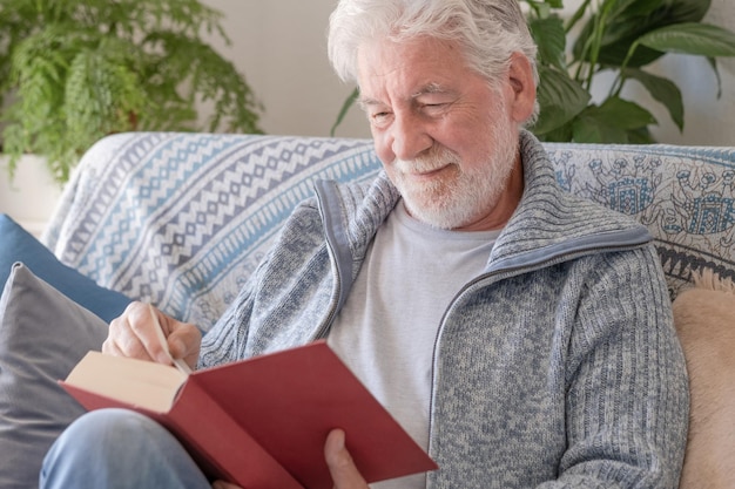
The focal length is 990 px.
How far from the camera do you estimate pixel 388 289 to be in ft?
4.59

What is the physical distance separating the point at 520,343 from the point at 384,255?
0.27 metres

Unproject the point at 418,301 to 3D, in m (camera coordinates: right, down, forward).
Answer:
(0.07, 0.08, 1.36)

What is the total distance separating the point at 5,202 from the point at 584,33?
5.26ft

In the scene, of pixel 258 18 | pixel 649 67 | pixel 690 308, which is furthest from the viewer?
pixel 258 18

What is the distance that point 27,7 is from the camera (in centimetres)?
260

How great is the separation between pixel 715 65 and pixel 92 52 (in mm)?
1454

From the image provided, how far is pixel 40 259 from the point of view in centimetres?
165

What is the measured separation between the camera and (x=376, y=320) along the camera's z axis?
1.38 meters

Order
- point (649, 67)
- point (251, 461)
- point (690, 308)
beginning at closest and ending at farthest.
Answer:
point (251, 461) → point (690, 308) → point (649, 67)

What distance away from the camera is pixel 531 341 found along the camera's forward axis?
4.17 ft

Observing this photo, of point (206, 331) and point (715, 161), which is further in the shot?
point (206, 331)

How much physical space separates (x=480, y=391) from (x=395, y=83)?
420 mm

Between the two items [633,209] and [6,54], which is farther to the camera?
[6,54]

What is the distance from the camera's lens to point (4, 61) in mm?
2682

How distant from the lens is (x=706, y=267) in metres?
1.37

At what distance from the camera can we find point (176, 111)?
2.64 metres

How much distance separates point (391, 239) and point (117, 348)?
1.40ft

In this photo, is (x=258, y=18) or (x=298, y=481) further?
(x=258, y=18)

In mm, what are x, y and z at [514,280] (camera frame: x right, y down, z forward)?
(195, 48, 1307)

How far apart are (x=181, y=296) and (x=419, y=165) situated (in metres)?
0.62

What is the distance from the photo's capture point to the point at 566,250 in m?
1.27

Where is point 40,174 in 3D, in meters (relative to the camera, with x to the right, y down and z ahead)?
(-0.87, -0.19, 2.62)
